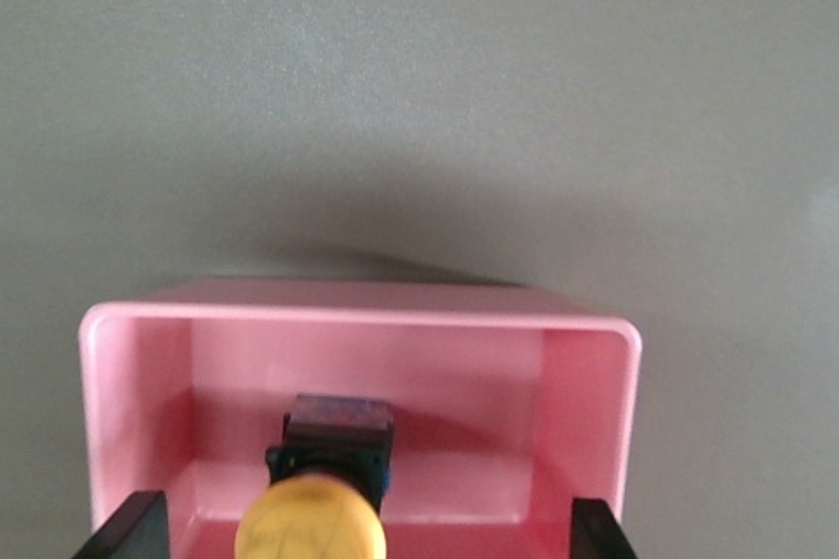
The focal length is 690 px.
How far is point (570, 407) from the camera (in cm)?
22.6
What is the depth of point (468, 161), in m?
0.240
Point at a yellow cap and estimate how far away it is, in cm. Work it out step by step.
Position in the image: (312, 536)
Endpoints: (236, 550), (384, 550)
Size in pixels = 384 - 236 = 148 px
Actual size ≈ 3.8 cm
Depth = focal length · actual size / size in pixels = 690 · 3.8 / 148 = 17.7 cm
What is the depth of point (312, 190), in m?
0.238
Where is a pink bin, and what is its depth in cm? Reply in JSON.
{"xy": [508, 384], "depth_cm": 25.4}
